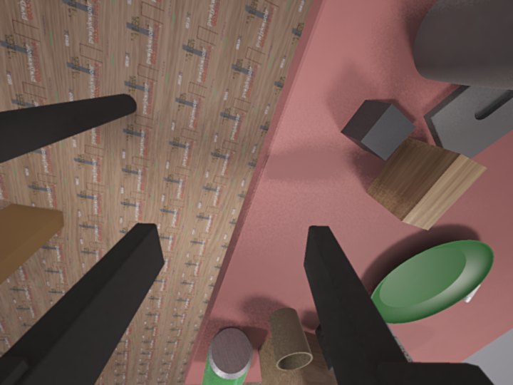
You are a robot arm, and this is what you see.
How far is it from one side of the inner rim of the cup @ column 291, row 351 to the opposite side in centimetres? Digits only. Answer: 4.7
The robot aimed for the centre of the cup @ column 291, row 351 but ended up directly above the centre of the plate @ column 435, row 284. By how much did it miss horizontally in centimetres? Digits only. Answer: 23.4
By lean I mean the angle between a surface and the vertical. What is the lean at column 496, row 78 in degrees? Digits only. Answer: 2
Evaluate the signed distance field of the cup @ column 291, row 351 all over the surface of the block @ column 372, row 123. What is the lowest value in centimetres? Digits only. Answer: 26.1
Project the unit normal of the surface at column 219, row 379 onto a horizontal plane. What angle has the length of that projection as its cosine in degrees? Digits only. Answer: 62
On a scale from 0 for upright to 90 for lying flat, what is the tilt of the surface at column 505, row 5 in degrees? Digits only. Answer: 2
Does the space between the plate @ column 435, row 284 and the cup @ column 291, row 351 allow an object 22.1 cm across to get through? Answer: No
